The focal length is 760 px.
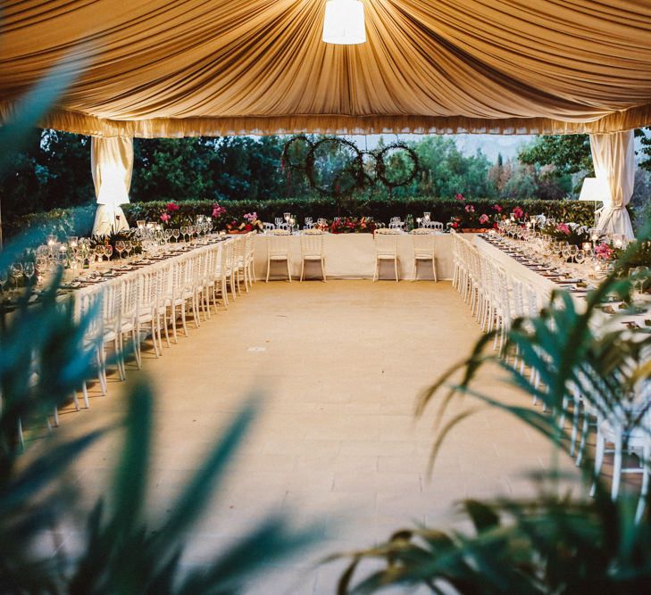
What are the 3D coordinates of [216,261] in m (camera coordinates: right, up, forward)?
(-1.38, 0.45, 9.59)

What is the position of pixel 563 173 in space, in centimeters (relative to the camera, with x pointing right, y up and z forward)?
(553, 288, 1762)

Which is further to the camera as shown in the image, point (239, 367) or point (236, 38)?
point (236, 38)

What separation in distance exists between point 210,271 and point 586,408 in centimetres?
555

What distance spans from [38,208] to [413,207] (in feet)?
30.8

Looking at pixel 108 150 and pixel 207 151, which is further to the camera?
pixel 207 151

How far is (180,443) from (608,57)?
4910 millimetres

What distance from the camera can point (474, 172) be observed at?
19516mm

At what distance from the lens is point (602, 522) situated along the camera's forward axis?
32.5 inches

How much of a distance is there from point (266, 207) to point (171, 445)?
10626 millimetres

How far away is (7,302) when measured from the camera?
2.26 feet

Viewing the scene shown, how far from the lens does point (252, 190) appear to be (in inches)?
821

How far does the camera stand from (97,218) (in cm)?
1126

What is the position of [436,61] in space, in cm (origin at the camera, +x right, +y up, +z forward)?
(127, 271, 870)

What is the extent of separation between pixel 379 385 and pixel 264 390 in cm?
549

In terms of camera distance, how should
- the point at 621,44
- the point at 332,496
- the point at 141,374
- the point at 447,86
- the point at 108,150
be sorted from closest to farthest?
the point at 141,374
the point at 332,496
the point at 621,44
the point at 447,86
the point at 108,150

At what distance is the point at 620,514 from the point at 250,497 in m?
3.30

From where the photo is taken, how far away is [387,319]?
869 cm

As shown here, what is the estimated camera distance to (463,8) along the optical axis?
6352 mm

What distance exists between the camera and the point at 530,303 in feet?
17.5

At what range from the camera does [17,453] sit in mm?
565

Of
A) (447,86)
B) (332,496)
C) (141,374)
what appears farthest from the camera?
(447,86)
